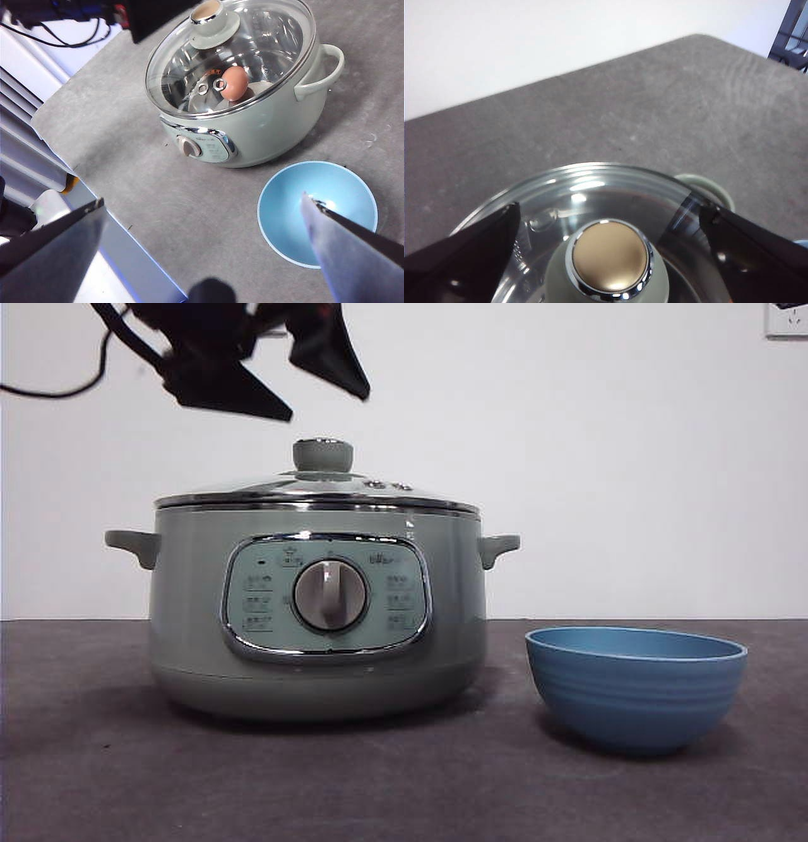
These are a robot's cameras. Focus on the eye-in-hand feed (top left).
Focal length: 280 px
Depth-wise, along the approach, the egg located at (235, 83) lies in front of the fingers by 30.7 centimeters.
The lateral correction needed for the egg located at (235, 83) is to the right.
